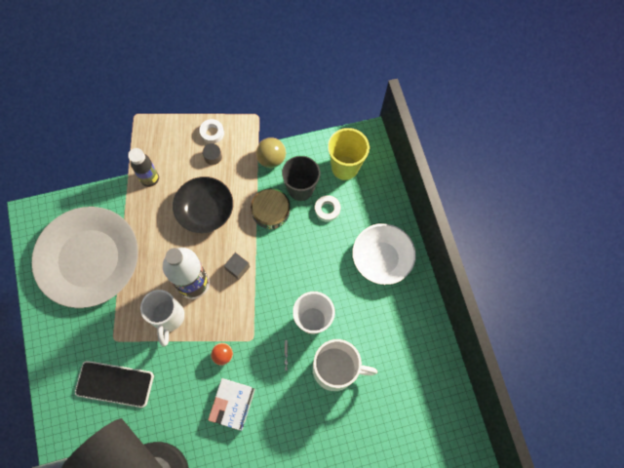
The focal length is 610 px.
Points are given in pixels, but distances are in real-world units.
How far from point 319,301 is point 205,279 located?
236 mm

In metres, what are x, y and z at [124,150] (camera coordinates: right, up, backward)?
(-0.746, 0.332, -2.416)

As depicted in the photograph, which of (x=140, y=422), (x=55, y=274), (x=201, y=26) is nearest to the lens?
(x=140, y=422)

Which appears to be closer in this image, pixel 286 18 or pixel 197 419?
pixel 197 419

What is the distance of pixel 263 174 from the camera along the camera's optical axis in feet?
4.494

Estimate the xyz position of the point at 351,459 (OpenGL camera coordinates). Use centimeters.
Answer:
(7.7, -44.1, -118.7)

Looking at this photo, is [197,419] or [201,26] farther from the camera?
[201,26]

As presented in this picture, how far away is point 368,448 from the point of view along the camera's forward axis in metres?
1.195

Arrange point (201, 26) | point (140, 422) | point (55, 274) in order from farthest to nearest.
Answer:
point (201, 26), point (55, 274), point (140, 422)

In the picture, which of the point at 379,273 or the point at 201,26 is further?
the point at 201,26

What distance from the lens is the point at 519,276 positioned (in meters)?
2.291

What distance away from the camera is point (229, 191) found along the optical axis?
4.326ft

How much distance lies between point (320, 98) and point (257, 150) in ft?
4.080

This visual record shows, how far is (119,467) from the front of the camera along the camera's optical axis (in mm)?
775

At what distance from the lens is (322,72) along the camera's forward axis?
8.350 ft

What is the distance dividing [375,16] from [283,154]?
1554 millimetres

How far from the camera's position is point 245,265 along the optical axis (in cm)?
126.4

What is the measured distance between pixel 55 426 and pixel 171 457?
9.73 inches

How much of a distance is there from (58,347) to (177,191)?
404 millimetres

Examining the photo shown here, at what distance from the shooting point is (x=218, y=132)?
137.8cm

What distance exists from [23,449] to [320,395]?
53.85 inches

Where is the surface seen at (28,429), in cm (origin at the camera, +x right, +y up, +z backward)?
(-97.3, -67.2, -208.7)

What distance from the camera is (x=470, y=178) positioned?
7.907ft
